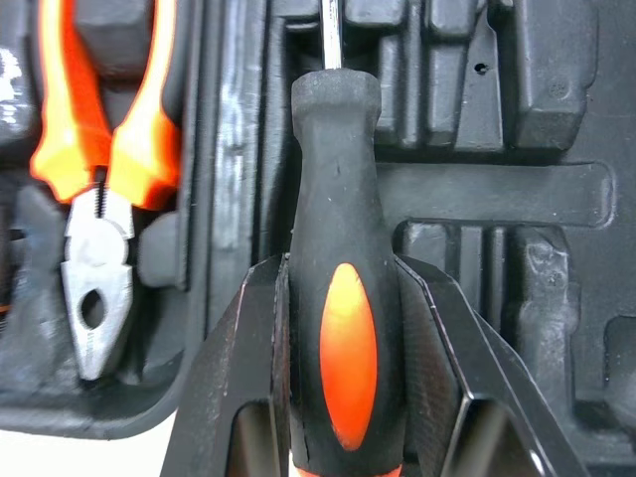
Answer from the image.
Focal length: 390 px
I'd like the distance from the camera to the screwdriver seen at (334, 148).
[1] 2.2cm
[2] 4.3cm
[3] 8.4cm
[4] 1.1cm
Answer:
3
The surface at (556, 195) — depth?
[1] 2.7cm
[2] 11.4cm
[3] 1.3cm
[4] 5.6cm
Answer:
2
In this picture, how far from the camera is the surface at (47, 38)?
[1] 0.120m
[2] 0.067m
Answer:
1
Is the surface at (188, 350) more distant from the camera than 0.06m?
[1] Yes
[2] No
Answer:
1
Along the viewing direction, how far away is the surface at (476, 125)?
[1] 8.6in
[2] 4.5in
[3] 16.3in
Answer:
2
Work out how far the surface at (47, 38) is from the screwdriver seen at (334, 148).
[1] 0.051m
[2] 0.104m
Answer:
2
